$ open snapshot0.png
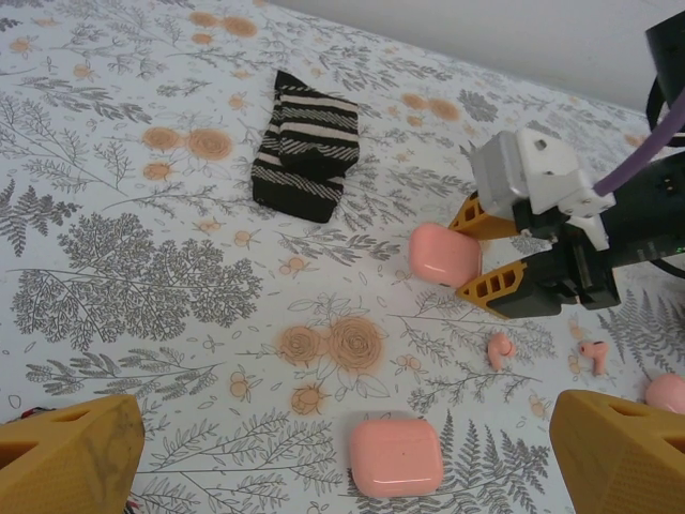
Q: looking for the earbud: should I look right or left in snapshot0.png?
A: Right.
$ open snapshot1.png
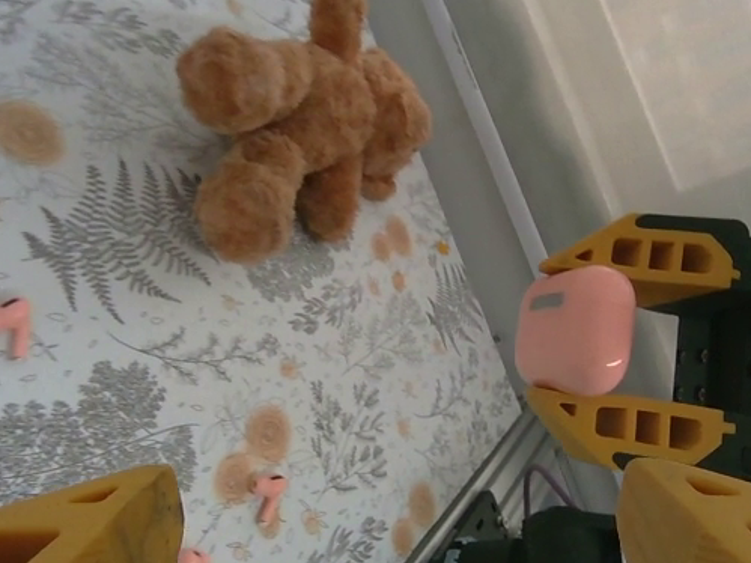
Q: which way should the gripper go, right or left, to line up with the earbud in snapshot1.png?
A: Left.
